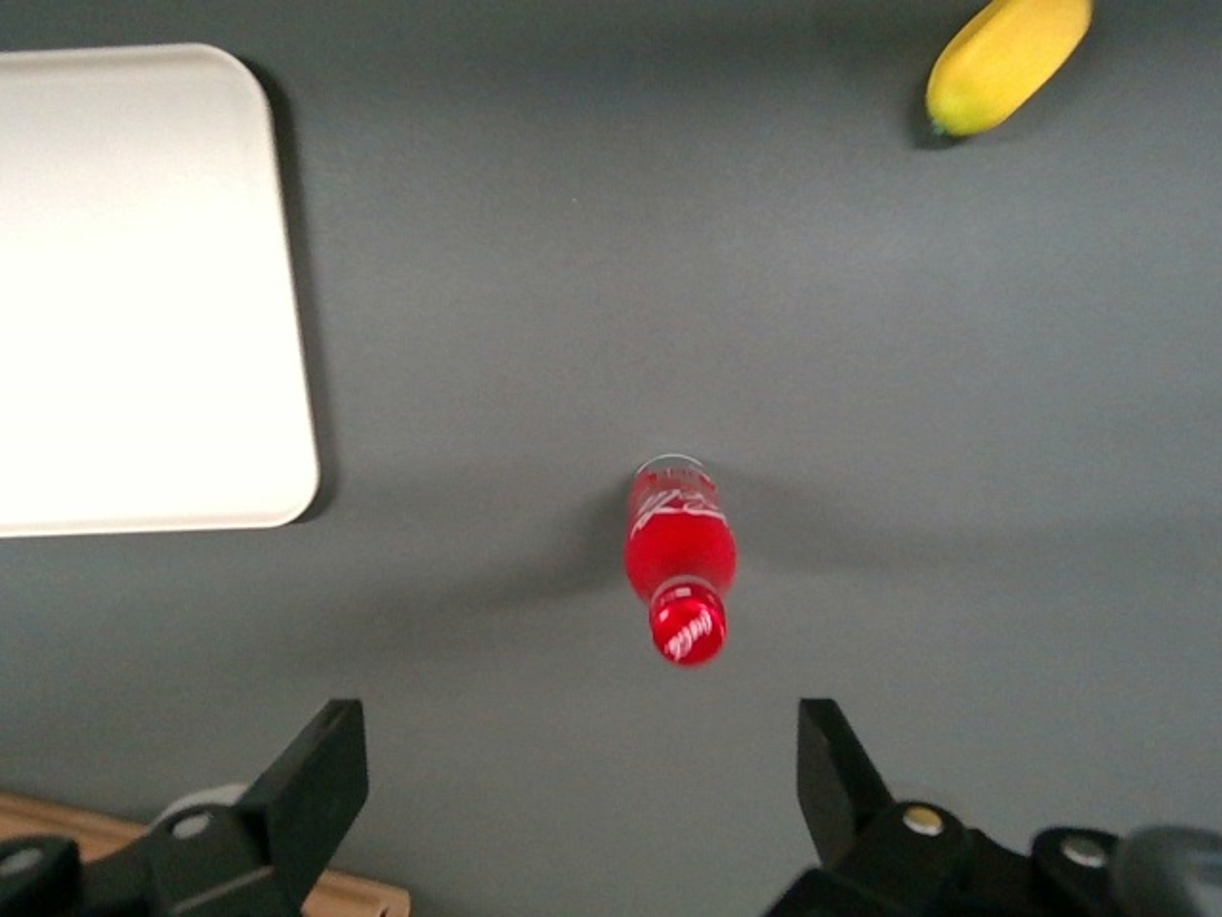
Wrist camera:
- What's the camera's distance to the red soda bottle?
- 11.8 inches.
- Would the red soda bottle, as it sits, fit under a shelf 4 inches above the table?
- No.
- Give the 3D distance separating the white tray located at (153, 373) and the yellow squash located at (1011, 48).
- 18.6 inches.
